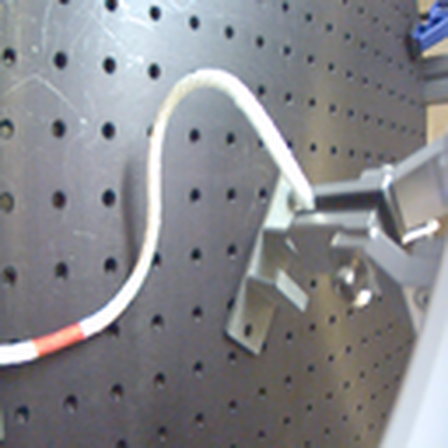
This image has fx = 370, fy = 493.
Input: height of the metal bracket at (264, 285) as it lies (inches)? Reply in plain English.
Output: The metal bracket at (264, 285) rises 1.1 inches from the table.
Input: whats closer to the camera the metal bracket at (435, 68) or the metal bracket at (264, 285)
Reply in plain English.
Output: When the metal bracket at (435, 68) and the metal bracket at (264, 285) are compared by distance to the camera, the closer is the metal bracket at (264, 285).
